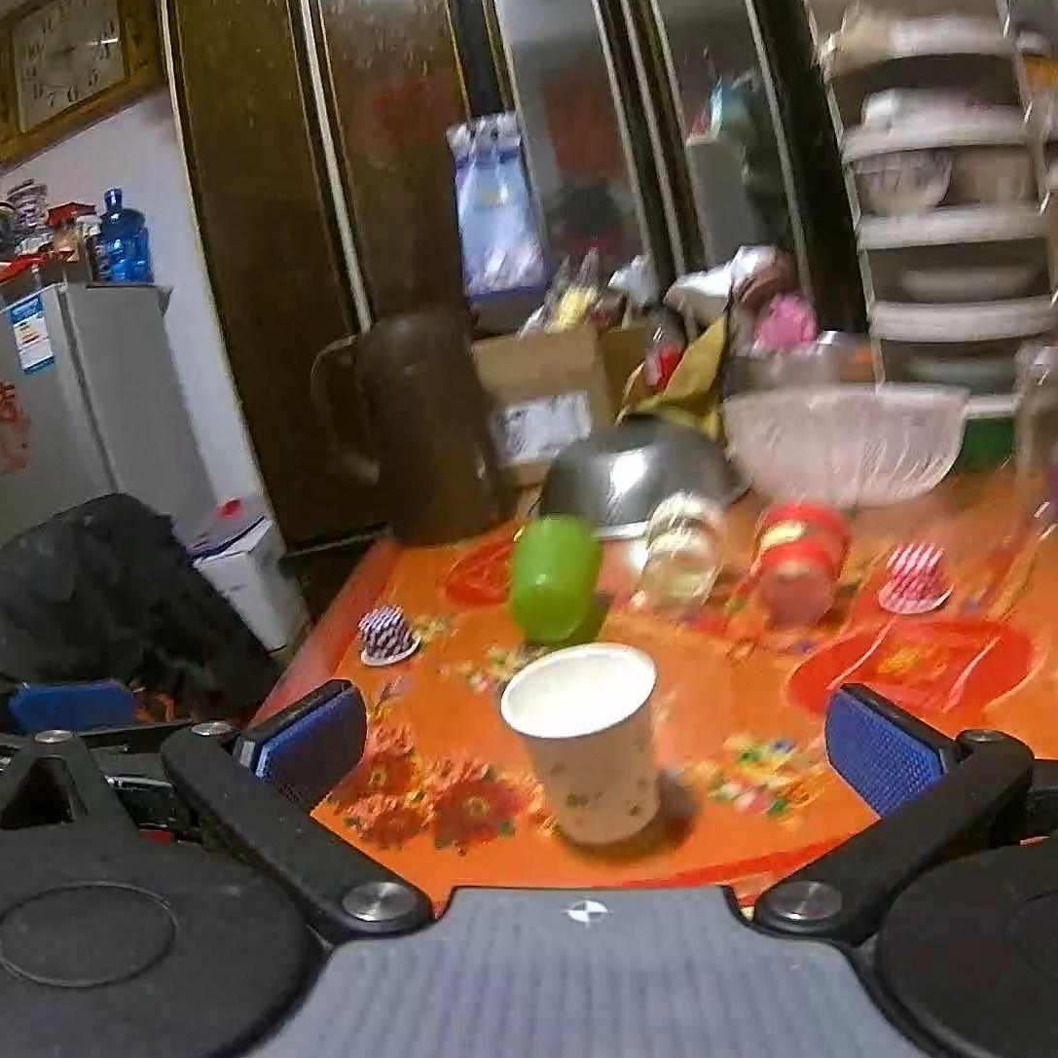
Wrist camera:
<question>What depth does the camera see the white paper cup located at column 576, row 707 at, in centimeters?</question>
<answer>31.6 cm from the camera.</answer>
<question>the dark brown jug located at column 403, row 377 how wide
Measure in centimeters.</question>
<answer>Just about 19.5 cm.</answer>
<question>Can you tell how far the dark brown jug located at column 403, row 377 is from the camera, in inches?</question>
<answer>30.5 in from the camera.</answer>
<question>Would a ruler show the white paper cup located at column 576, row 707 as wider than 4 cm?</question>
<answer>yes</answer>
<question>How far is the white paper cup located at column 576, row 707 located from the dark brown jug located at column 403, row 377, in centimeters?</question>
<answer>55.5 cm</answer>
